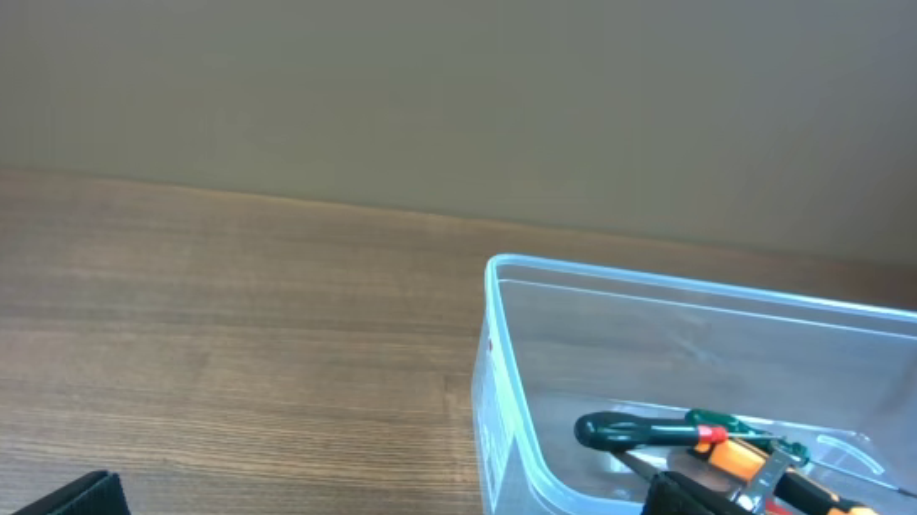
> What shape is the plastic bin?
Rectangular with rounded corners
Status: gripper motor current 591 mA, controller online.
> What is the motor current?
The gripper motor current is 591 mA.
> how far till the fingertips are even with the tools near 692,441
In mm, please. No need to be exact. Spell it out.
One hundred eighty-six millimetres
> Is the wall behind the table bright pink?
No, the wall is a plain greyish colour.
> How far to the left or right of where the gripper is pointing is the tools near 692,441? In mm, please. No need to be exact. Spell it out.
Right: one hundred eighty-two millimetres
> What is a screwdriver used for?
Turning screws
